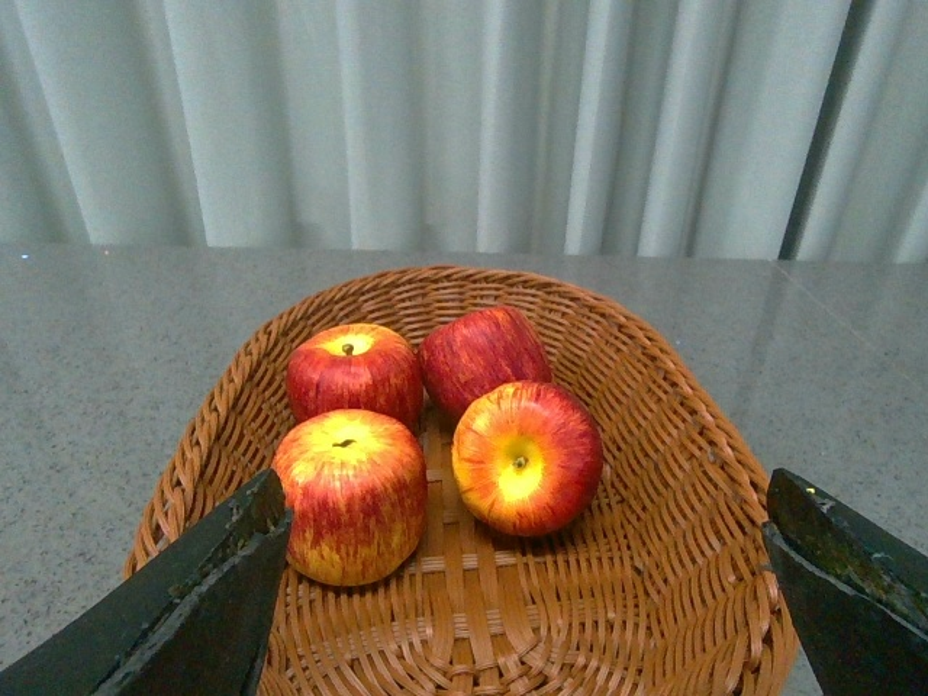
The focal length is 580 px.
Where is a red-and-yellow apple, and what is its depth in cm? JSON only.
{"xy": [353, 366], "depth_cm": 28.8}
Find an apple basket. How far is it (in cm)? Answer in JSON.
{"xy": [653, 598], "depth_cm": 24.3}
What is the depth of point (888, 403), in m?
0.398
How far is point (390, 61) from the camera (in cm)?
56.6
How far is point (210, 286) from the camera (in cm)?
55.3
